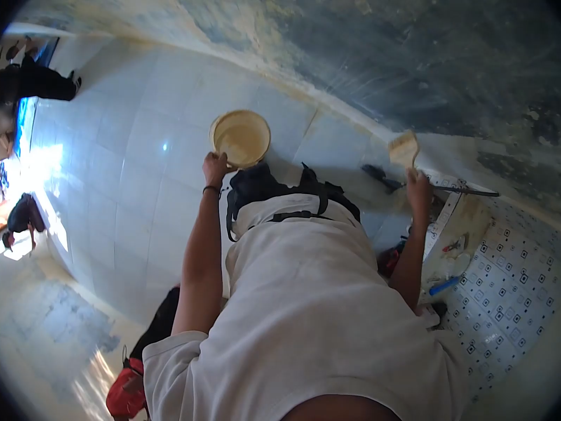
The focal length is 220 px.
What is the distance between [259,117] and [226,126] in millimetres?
178

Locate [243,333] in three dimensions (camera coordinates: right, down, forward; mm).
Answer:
(-38, 125, 192)

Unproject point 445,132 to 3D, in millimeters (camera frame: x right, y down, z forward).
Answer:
(585, -279, 561)

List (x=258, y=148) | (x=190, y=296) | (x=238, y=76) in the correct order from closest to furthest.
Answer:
(x=190, y=296)
(x=258, y=148)
(x=238, y=76)

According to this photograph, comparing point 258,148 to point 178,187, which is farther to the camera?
point 178,187

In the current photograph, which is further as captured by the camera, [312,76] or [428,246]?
[428,246]

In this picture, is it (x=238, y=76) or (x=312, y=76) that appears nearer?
(x=312, y=76)

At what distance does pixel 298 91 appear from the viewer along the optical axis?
114.0 cm

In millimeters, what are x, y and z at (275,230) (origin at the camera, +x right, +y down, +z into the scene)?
(-10, 36, 393)

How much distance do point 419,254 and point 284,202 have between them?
331 millimetres

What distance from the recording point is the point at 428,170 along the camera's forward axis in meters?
1.149

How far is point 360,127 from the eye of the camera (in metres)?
1.229

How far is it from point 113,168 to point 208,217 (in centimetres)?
146.8

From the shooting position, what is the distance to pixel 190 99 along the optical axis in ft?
3.878

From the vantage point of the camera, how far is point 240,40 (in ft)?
2.331

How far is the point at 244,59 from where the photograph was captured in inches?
37.71

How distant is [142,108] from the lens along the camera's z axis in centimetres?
116.1

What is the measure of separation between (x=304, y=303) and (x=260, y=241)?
0.194 metres

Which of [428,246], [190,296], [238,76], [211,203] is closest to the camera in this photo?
[190,296]

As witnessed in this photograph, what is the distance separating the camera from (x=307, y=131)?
1.255 meters

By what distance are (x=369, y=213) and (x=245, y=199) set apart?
1153 mm

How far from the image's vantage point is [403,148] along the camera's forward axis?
0.521 meters

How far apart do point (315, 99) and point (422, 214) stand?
1.036 m
